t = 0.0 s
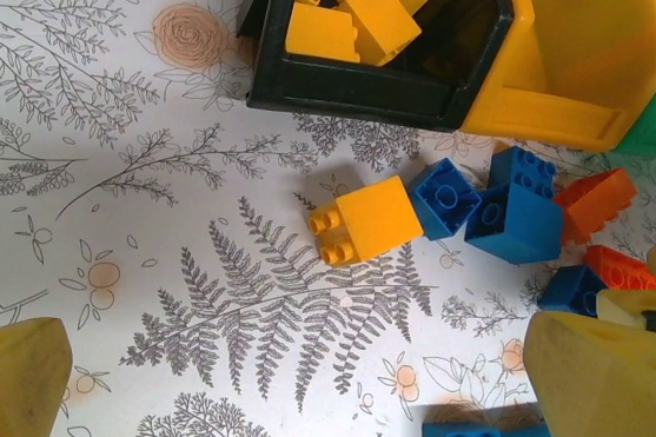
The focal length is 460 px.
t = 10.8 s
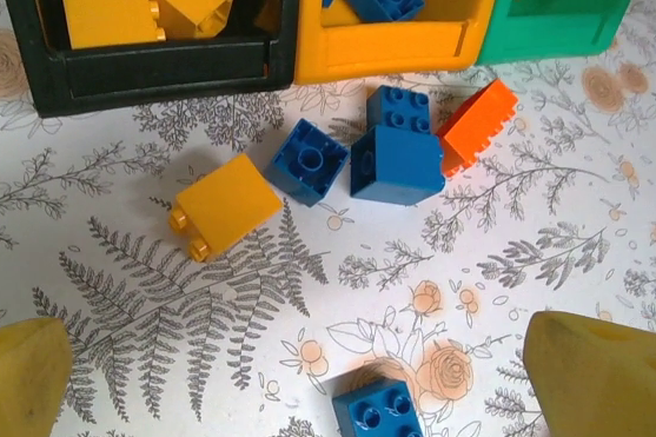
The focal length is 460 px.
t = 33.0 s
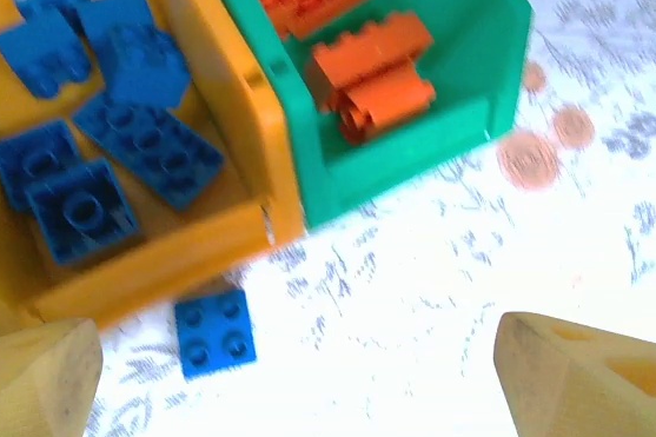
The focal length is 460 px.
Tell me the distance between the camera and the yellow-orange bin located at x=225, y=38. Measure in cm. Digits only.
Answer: 16.9
